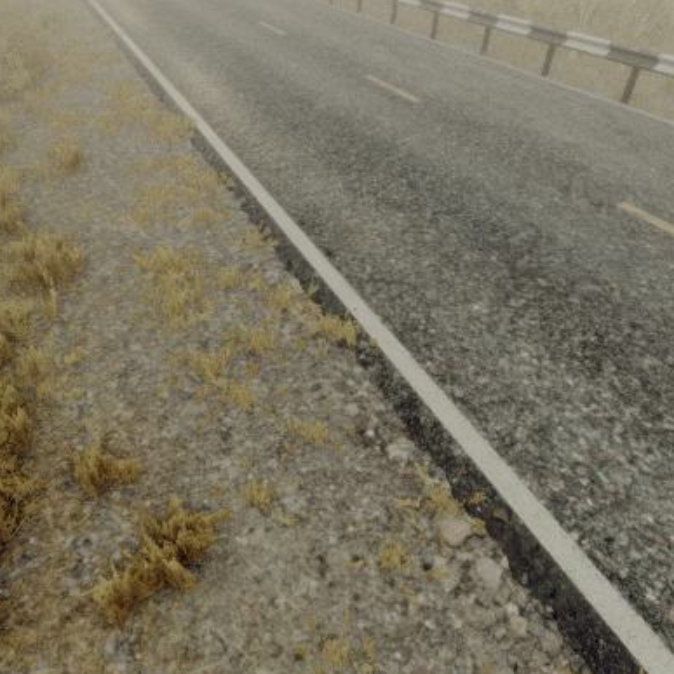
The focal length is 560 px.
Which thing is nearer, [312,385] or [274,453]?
[274,453]

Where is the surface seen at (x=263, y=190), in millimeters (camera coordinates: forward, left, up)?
(6540, 904, 1772)

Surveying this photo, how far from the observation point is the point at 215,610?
9.71 ft

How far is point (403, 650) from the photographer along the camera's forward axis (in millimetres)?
2918

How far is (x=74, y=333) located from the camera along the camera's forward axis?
453 cm

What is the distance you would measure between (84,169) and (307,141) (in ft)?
10.1

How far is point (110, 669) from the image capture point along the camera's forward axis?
2695 mm

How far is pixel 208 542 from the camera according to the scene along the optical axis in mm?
3005

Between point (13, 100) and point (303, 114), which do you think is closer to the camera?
point (303, 114)

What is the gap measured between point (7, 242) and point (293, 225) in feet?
9.97

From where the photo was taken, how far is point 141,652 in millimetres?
2769

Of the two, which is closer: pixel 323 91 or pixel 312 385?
pixel 312 385

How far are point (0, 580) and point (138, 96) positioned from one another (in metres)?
8.81

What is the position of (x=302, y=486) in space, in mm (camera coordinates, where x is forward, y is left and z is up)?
(3591, 241, -937)

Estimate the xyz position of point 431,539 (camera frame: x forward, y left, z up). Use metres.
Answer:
(3.40, -0.53, -1.17)

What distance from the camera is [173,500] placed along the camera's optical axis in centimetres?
316

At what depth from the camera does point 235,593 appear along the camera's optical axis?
120 inches

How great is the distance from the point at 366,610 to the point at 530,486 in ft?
4.09

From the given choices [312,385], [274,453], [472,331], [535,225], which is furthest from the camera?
[535,225]

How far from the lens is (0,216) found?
18.2ft

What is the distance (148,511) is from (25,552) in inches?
27.5

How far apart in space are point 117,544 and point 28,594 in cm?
49

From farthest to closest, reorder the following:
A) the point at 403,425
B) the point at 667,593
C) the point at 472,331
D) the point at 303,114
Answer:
the point at 303,114
the point at 472,331
the point at 403,425
the point at 667,593
